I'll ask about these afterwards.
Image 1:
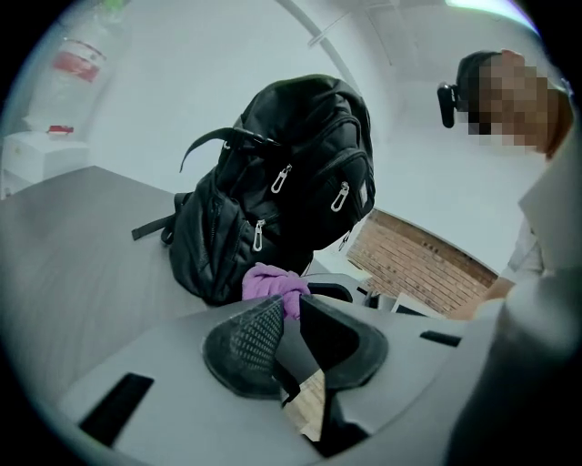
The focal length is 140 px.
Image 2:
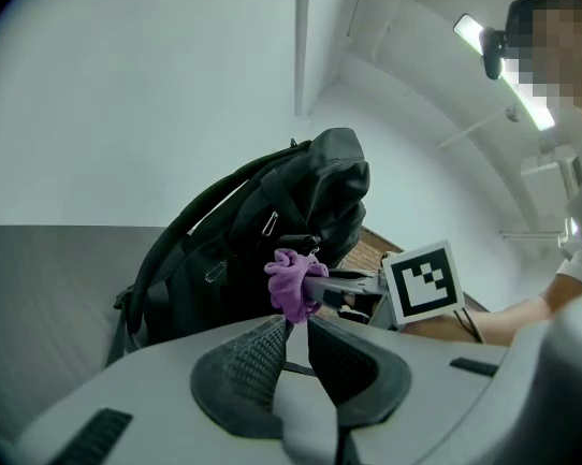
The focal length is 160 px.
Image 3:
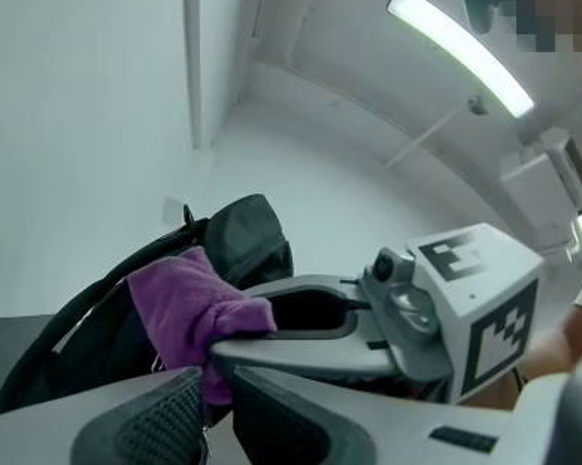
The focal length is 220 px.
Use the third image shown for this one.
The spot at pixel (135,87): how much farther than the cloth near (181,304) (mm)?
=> Depth-wise, the spot at pixel (135,87) exceeds the cloth near (181,304) by 533 millimetres.
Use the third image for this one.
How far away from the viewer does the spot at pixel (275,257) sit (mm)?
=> The picture puts the spot at pixel (275,257) at a depth of 269 millimetres.
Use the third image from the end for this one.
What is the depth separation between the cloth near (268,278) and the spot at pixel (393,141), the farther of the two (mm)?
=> Measured from the camera, the spot at pixel (393,141) sits behind the cloth near (268,278) by 1184 millimetres.
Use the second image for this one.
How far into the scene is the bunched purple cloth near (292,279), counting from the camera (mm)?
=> The z-distance from the camera to the bunched purple cloth near (292,279) is 190 millimetres.
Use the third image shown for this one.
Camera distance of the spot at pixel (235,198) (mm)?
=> The z-distance from the camera to the spot at pixel (235,198) is 1839 millimetres.
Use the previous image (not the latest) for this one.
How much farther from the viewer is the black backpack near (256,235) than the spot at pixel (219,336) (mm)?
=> The depth of the black backpack near (256,235) exceeds that of the spot at pixel (219,336) by 123 millimetres.
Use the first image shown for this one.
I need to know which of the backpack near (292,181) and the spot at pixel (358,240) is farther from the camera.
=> Between the backpack near (292,181) and the spot at pixel (358,240), the more distant from the lens is the spot at pixel (358,240).
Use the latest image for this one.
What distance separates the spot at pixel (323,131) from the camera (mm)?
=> The camera is separated from the spot at pixel (323,131) by 2415 millimetres.
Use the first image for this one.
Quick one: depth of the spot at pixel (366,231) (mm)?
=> In camera coordinates, the spot at pixel (366,231) has a depth of 1545 millimetres.
